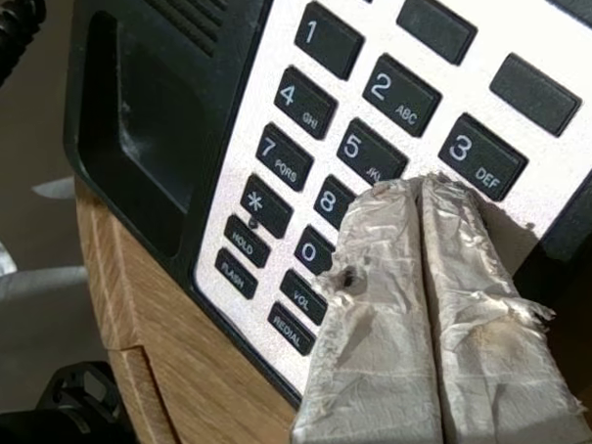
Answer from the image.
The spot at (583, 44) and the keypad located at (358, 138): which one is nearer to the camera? Pretty sure it's the spot at (583, 44).
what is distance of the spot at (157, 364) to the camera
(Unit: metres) Maybe 0.252 m.
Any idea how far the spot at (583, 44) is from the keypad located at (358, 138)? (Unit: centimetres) I'd say 5.0 cm.
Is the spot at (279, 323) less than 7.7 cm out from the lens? no
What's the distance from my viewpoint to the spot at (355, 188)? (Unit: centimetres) I'd estimate 13.8 cm.
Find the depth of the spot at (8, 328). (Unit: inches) Approximately 26.2 in.
